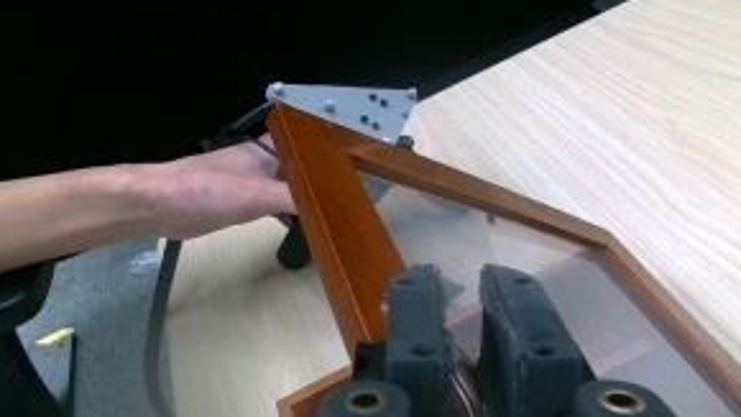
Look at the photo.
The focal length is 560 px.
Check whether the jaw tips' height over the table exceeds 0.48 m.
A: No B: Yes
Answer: A
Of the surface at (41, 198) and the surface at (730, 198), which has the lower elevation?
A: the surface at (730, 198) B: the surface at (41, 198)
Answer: A
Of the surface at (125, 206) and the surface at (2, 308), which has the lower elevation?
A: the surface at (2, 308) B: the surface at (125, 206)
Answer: A
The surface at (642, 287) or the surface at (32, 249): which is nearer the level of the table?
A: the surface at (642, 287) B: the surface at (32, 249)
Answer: A
